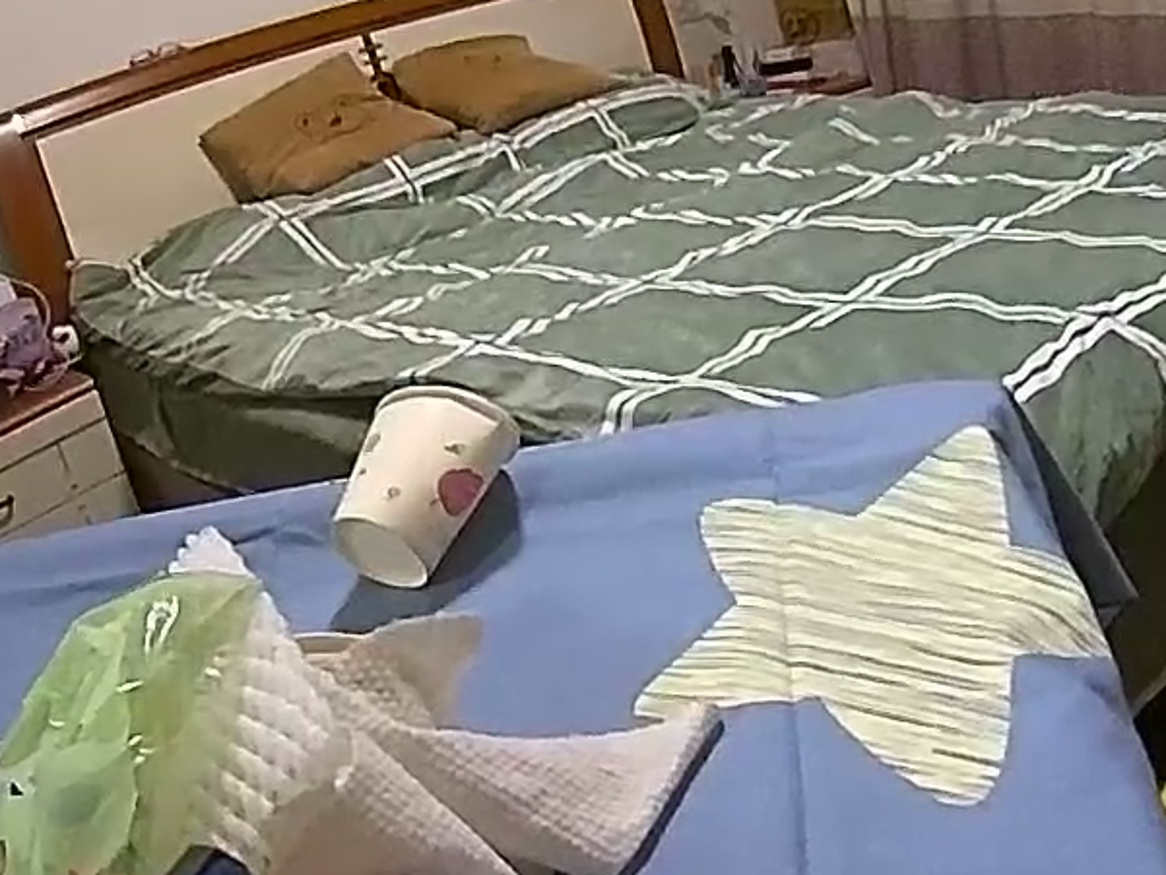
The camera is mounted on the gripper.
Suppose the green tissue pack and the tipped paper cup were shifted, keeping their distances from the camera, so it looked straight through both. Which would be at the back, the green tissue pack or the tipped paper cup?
the tipped paper cup
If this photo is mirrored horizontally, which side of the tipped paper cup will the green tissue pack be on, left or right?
right
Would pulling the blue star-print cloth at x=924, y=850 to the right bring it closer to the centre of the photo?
no
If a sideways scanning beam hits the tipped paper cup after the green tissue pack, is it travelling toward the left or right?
right
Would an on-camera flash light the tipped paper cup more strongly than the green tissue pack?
no
